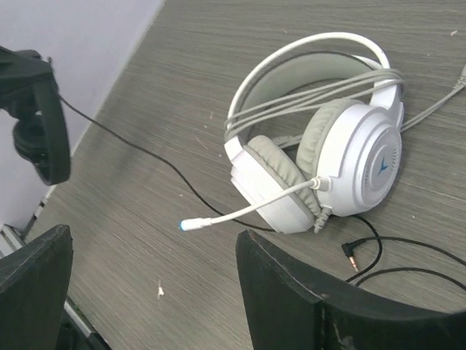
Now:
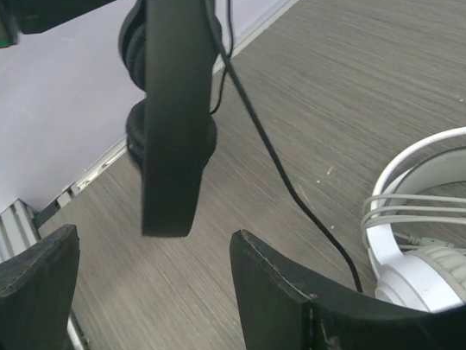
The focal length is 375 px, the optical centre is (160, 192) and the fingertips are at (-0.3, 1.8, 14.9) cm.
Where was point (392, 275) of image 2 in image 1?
[232, 166]
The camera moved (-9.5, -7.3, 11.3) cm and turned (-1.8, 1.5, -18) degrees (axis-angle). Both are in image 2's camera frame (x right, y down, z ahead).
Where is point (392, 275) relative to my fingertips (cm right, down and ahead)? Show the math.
In image 1: (232, 166)
Lens distortion: small
With the camera's turn undone = (232, 166) rotated by (1.8, -1.5, 18) degrees = (228, 176)
Parallax in x = 228 − 392 = -164 px
Pixels from centre = 228 − 160 = 68 px
Depth = (focal length × move right − pixels from centre × move ahead) / parallax = (375 × (-9.5) − 68 × 11.3) / (-164) = (-3562.5 − 768.4) / (-164) = -4330.9 / (-164) = 26.4 cm
Right of the camera ≈ 16.5 cm
Down from the camera ≈ 5.9 cm
Offset = (right, down, depth) − fingertips = (16.5, 5.9, 26.4) − (-0.3, 1.8, 14.9) = (16.8, 4.1, 11.5) cm
Would the fingertips close on that exact spot? no
